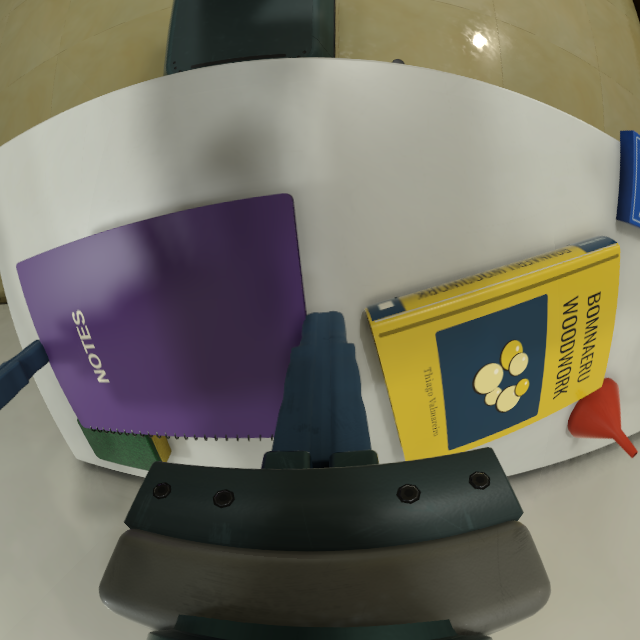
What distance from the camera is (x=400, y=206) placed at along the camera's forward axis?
0.191 m

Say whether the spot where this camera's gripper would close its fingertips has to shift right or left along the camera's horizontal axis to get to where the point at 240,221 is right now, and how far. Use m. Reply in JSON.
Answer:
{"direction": "left", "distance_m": 0.041}

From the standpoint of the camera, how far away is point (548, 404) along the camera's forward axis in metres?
0.226

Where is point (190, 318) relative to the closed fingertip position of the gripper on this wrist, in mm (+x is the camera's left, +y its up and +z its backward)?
(74, 4, 11)

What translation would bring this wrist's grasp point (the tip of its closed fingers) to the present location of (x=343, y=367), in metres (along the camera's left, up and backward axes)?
(-0.006, -0.014, 0.056)

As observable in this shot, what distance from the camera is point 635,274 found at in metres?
0.204

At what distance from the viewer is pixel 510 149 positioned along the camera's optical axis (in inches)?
6.67

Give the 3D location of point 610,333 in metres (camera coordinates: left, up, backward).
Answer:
(-0.278, -0.013, -0.196)

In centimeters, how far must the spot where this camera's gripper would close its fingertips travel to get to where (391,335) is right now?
5.2

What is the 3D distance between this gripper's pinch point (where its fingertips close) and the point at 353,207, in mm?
84

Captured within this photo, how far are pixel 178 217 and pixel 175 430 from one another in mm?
147

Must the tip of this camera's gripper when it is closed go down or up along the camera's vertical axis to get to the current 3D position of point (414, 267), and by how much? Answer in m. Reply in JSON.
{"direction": "up", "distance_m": 0.041}

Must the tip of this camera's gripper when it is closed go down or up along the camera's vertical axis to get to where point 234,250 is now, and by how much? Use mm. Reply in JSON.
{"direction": "up", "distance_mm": 37}

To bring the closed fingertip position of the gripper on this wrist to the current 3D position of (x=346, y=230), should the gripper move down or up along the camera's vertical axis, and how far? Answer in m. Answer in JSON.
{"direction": "up", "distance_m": 0.063}

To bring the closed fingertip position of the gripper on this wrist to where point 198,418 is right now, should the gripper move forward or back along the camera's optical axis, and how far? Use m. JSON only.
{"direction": "forward", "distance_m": 0.019}

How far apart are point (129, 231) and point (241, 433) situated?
145mm

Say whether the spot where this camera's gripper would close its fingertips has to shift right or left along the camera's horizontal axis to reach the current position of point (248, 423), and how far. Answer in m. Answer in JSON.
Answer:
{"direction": "left", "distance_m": 0.049}

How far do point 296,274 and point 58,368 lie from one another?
0.669 ft

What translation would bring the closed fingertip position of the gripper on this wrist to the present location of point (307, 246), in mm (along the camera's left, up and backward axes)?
(11, 53, -34)

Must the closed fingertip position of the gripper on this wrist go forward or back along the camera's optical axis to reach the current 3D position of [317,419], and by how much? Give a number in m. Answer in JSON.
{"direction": "back", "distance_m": 0.080}
